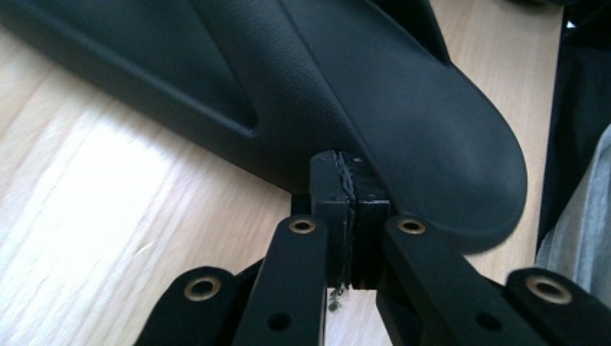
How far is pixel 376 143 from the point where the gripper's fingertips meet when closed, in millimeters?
47

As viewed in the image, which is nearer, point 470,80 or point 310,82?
point 310,82

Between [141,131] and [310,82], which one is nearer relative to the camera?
[310,82]

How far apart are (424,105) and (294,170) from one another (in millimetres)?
99

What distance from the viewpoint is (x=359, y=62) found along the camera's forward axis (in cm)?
16.4

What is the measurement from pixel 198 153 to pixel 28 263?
0.064m

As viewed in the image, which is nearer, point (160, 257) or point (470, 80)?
point (160, 257)

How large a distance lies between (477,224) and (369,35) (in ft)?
0.380

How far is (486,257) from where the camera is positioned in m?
0.164

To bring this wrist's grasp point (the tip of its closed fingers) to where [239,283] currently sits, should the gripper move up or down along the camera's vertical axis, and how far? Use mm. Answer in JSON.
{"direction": "down", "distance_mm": 21}

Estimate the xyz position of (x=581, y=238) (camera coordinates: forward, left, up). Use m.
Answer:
(0.174, -0.155, -0.037)

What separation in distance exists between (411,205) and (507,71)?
0.446 ft

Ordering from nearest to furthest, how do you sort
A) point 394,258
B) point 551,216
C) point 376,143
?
point 394,258
point 376,143
point 551,216

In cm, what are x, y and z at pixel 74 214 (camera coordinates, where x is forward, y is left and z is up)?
(10.7, 8.0, -1.4)

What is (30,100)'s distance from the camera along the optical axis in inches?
4.35

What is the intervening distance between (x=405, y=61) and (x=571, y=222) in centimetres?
13.7

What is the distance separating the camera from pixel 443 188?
158 millimetres

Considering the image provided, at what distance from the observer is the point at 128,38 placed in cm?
10.3

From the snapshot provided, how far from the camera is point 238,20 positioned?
3.25 inches

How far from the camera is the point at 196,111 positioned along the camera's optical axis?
0.099 meters

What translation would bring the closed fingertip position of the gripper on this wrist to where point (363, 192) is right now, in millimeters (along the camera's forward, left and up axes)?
(-29, -5, -3)

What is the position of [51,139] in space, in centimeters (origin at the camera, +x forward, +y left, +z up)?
(11.0, 9.0, 1.2)

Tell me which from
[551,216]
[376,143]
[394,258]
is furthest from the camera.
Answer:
[551,216]

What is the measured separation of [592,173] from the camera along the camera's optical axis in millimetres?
190

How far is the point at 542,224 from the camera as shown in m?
0.184

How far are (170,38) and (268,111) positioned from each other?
1.94 inches

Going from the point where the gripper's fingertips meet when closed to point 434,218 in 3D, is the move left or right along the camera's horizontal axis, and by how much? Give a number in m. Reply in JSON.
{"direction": "right", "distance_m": 0.051}
